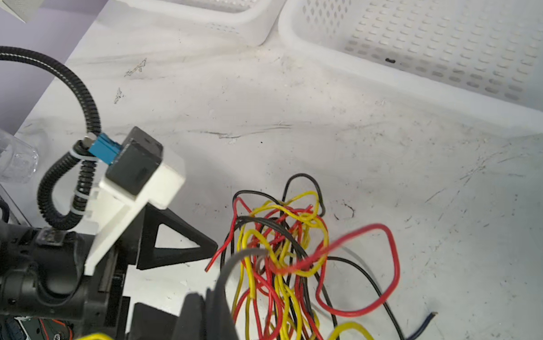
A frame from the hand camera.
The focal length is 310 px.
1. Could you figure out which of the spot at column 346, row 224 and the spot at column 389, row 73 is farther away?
The spot at column 346, row 224
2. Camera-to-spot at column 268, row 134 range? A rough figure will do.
39 cm
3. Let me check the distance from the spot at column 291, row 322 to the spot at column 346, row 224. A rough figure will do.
11 cm
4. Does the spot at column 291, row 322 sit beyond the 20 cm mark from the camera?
Yes
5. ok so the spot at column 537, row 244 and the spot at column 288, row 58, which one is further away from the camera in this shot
The spot at column 288, row 58
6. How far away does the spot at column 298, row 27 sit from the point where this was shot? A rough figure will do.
32 cm
